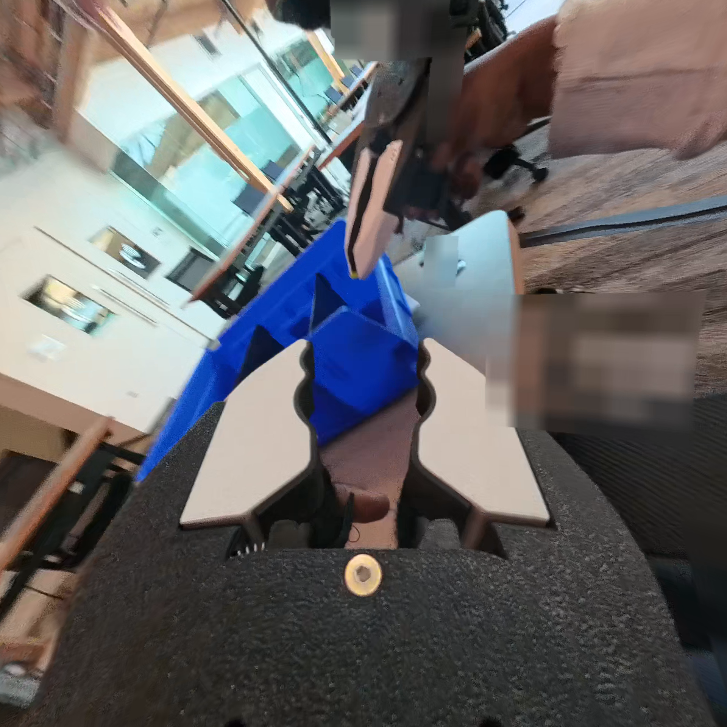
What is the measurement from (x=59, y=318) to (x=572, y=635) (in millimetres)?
5302

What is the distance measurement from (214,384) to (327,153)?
141.2 centimetres

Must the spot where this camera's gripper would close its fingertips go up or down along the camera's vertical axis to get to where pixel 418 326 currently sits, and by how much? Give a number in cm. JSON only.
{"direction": "up", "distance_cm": 2.9}

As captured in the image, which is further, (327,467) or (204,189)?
(204,189)

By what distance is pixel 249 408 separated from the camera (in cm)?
9.0

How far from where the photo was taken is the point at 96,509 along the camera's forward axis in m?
1.714

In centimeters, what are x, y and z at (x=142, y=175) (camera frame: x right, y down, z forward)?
(-325.2, -276.2, 449.0)

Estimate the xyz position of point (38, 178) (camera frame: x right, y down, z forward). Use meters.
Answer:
(-4.149, -2.353, 3.888)

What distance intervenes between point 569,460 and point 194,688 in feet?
0.264

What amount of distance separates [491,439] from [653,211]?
140.8 cm

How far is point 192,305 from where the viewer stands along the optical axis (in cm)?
495.7

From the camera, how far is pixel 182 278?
2.871m

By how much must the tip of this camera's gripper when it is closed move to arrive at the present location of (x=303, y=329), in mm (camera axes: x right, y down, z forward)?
(-86, -40, 288)

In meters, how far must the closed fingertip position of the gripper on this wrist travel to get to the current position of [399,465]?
0.128

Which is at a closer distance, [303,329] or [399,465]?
[399,465]

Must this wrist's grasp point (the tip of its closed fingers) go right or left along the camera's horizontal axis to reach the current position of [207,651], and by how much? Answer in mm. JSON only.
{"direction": "left", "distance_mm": 22}

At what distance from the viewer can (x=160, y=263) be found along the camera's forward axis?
476.6cm

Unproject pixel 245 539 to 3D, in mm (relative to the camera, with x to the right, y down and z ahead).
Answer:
(-24, 36, 63)

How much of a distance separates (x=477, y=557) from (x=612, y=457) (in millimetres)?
204

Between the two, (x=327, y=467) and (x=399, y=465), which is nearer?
(x=399, y=465)

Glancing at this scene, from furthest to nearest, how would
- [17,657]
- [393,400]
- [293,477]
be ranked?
[17,657], [393,400], [293,477]

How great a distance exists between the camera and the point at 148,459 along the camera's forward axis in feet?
1.022

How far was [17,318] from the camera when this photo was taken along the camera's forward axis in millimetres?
3475

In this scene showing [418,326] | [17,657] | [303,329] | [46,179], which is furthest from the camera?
[46,179]

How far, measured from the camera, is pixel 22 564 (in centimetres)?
124.6

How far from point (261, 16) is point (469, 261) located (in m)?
7.301

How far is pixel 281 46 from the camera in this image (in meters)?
4.993
